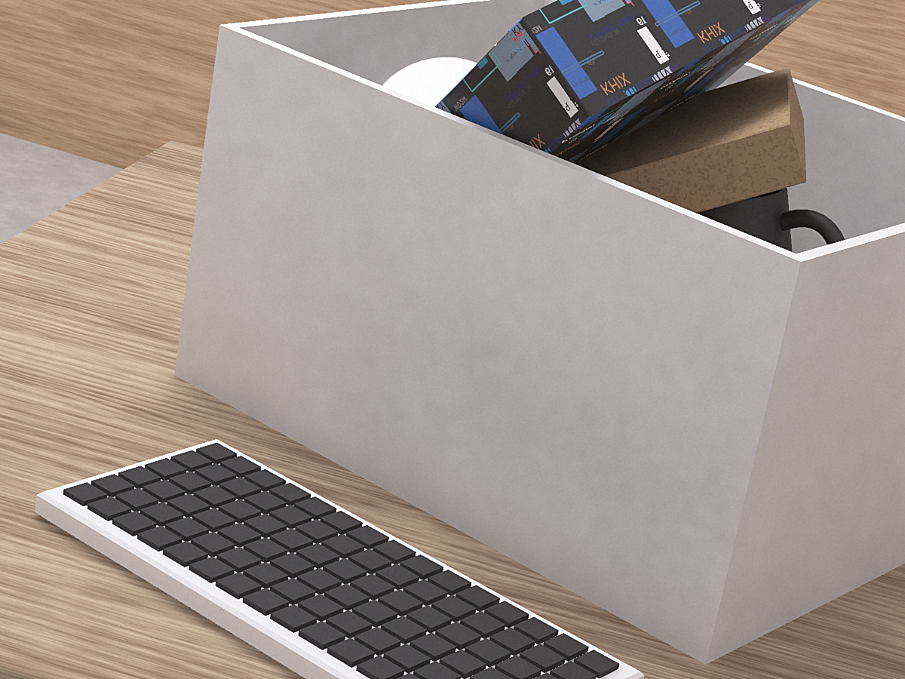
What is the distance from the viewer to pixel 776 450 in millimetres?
1116

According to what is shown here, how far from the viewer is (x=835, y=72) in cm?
389.9

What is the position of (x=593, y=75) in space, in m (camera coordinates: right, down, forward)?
(0.071, -0.134, 1.143)

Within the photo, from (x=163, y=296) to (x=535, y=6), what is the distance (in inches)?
12.30

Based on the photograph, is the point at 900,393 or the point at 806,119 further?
the point at 806,119

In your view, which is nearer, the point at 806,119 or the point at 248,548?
the point at 248,548

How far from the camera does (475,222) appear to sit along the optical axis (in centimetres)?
119.0

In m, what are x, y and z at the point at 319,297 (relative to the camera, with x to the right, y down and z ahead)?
(-0.075, -0.024, 1.276)

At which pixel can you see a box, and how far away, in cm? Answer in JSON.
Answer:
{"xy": [610, 66], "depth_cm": 115.2}

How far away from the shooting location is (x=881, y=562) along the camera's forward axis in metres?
1.267

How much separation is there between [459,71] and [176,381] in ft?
0.829

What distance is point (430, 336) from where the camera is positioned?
1.226 meters

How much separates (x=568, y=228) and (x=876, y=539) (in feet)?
0.861

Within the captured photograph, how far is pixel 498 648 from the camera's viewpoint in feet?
3.572

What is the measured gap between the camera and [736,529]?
3.660ft

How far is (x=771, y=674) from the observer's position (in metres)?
1.145

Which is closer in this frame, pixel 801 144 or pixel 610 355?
pixel 610 355

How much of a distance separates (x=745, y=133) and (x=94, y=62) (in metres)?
3.396
